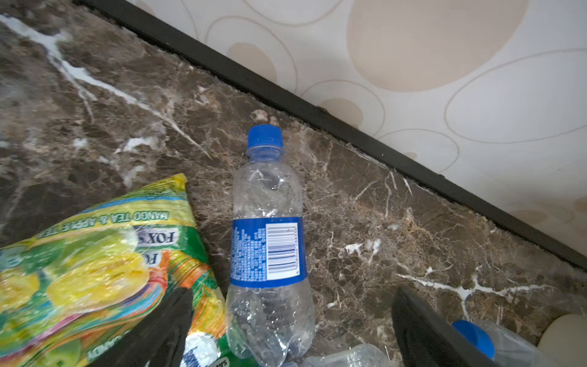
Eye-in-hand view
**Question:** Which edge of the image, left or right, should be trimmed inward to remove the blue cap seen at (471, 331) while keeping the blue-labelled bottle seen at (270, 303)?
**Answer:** Right

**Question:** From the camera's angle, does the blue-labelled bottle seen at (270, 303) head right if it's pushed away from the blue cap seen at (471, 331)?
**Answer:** No

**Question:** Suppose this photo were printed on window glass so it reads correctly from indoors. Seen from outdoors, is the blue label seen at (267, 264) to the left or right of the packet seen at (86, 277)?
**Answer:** Left

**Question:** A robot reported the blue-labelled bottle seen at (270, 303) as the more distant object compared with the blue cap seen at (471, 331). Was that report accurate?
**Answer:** No

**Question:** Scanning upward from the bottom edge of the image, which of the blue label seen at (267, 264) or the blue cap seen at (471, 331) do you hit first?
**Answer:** The blue cap

